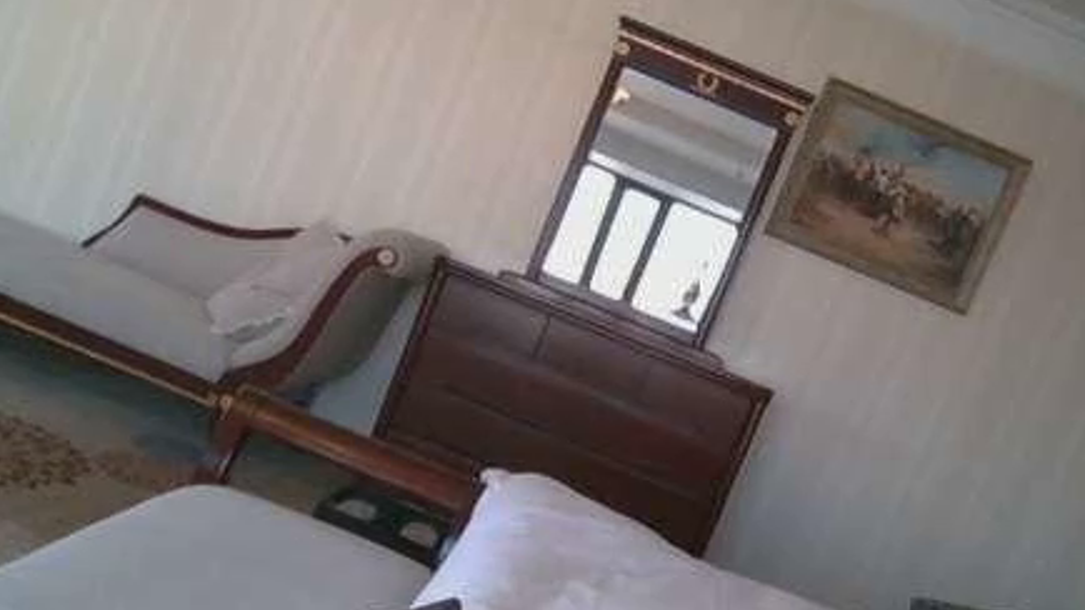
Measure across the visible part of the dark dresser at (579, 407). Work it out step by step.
Real size ≈ 113.1 cm
Endpoints: (410, 342), (739, 469)
Size in the image = √((739 - 410)² + (469 - 342)²) = 353 px
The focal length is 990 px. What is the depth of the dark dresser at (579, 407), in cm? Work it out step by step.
Distance = focal length · real size / size in the image = 990 · 113.1 / 353 = 317.2 cm
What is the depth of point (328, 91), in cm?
354.5
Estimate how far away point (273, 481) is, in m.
3.142
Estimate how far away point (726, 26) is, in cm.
352.8
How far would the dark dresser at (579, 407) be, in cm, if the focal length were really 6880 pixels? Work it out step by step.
Distance = focal length · real size / size in the image = 6880 · 113.1 / 353 = 2204.3 cm
